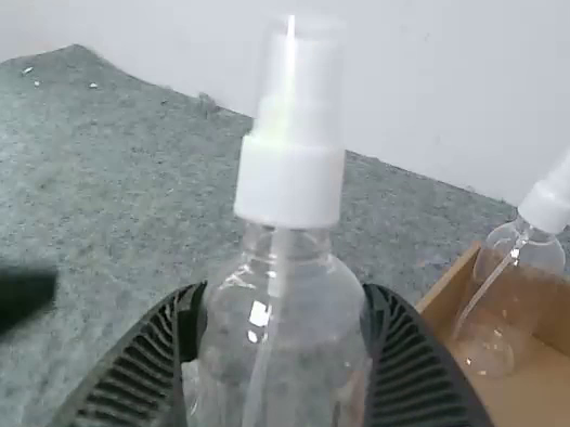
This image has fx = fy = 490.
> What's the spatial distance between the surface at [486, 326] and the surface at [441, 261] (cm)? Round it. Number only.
11
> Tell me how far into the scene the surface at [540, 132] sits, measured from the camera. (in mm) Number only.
513
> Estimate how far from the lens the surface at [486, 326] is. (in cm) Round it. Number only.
37
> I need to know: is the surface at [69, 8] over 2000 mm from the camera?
no
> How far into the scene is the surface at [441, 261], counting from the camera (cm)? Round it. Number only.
47
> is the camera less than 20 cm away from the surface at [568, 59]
no
